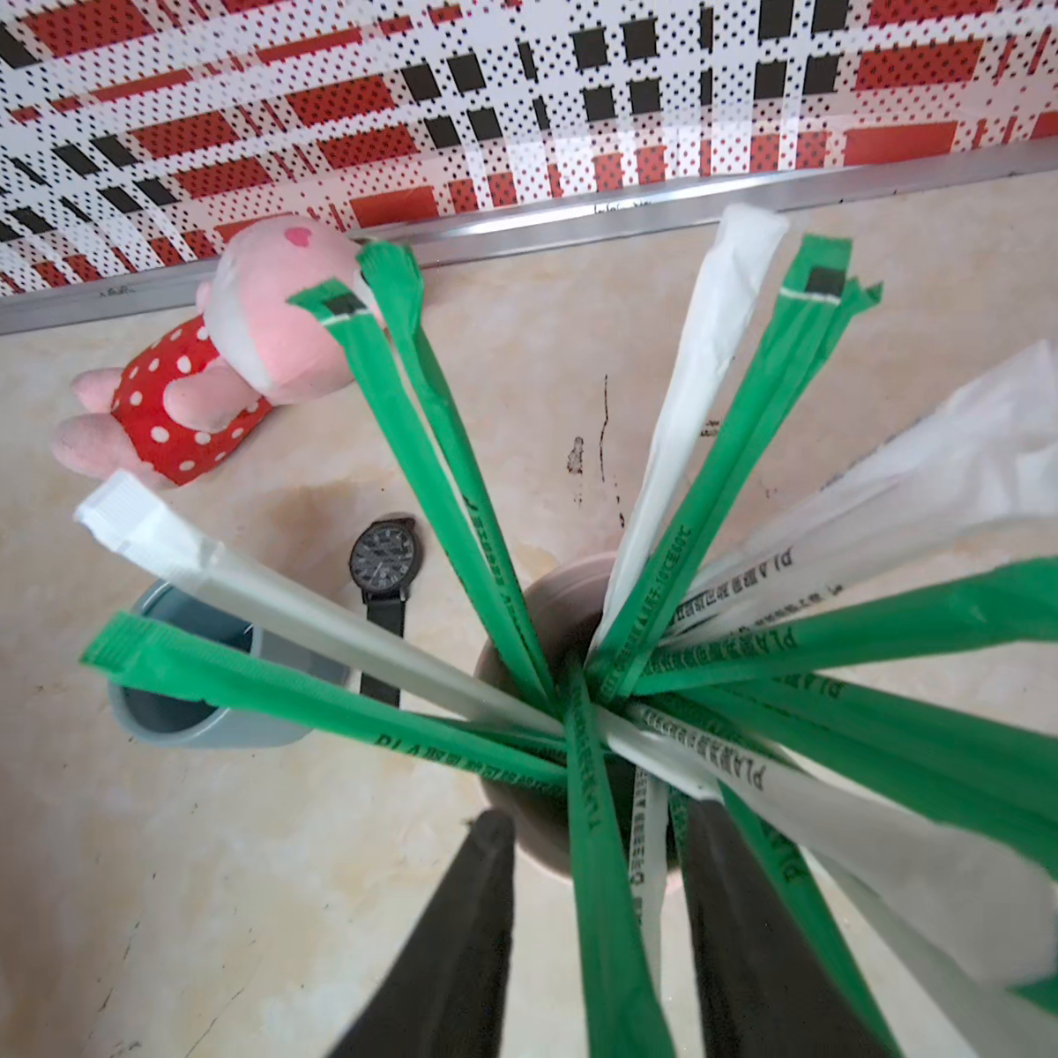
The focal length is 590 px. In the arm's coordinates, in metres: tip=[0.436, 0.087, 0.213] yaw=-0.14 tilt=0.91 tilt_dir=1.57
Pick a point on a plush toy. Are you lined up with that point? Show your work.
Plush toy: pixel (201, 395)
Where the gripper would land if lowered vertically: (616, 851)
Offset right in the picture ~ -0.234 m
Offset up in the picture ~ 0.191 m
Picture right, in the arm's axes = (cos(yaw), sin(yaw)) = (cos(-0.14), sin(-0.14)) = (0.990, -0.140)
Picture up, in the arm's axes = (-sin(yaw), cos(yaw)) = (0.140, 0.990)
Move = offset right * picture right + offset up * picture up = -0.234 * (0.990, -0.140) + 0.191 * (0.140, 0.990) = (-0.205, 0.222) m
New position = tip + move = (0.436, 0.087) + (-0.205, 0.222) = (0.231, 0.309) m
Distance to move = sqrt((-0.205)**2 + 0.222**2) = 0.302 m
Lined up (within 0.02 m)? 0.302 >= 0.02, so no
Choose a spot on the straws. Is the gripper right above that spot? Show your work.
Straws: pixel (887, 633)
Where the gripper would land if lowered vertically: (616, 851)
Offset right in the picture ~ 0.056 m
Offset up in the picture ~ 0.038 m
Picture right, in the arm's axes = (cos(yaw), sin(yaw)) = (cos(-0.14), sin(-0.14)) = (0.990, -0.140)
Picture up, in the arm's axes = (-sin(yaw), cos(yaw)) = (0.140, 0.990)
Move = offset right * picture right + offset up * picture up = 0.056 * (0.990, -0.140) + 0.038 * (0.140, 0.990) = (0.061, 0.030) m
New position = tip + move = (0.436, 0.087) + (0.061, 0.030) = (0.497, 0.117) m
Distance to move = sqrt(0.061**2 + 0.030**2) = 0.068 m
Lined up (within 0.02 m)? 0.068 >= 0.02, so no
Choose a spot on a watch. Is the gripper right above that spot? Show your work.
Watch: pixel (385, 557)
Where the gripper would land if lowered vertically: (616, 851)
Offset right in the picture ~ -0.152 m
Offset up in the picture ~ 0.128 m
Picture right, in the arm's axes = (cos(yaw), sin(yaw)) = (cos(-0.14), sin(-0.14)) = (0.990, -0.140)
Picture up, in the arm's axes = (-sin(yaw), cos(yaw)) = (0.140, 0.990)
Move = offset right * picture right + offset up * picture up = -0.152 * (0.990, -0.140) + 0.128 * (0.140, 0.990) = (-0.133, 0.148) m
New position = tip + move = (0.436, 0.087) + (-0.133, 0.148) = (0.303, 0.235) m
Distance to move = sqrt((-0.133)**2 + 0.148**2) = 0.199 m
Lined up (within 0.02 m)? 0.199 >= 0.02, so no
